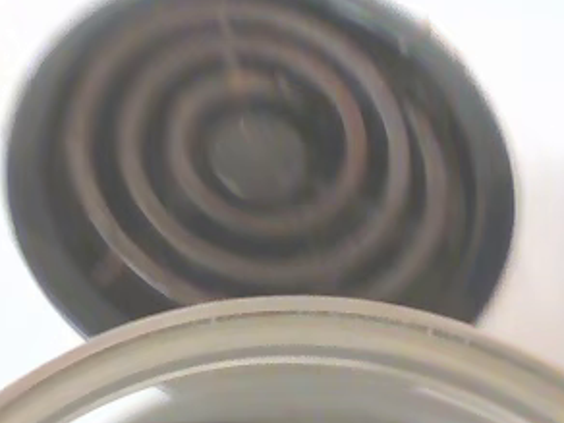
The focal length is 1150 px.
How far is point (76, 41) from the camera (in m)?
0.427
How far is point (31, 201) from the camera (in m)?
0.404
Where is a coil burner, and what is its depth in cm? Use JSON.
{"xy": [259, 143], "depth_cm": 41.7}
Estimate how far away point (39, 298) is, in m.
0.394
